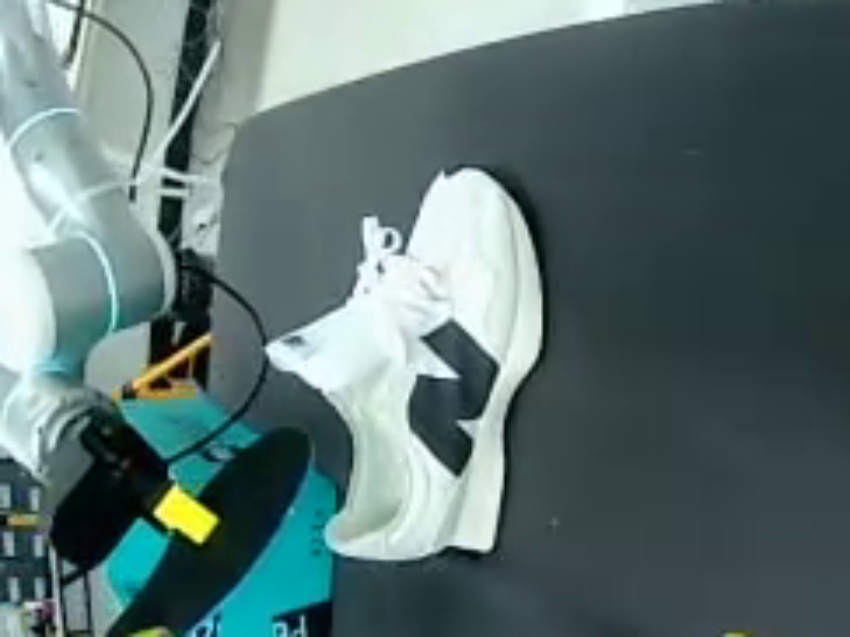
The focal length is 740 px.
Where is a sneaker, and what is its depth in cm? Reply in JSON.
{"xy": [435, 355], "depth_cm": 49.7}
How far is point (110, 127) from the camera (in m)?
3.133
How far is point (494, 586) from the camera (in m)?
0.554
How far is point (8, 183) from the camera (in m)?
2.812
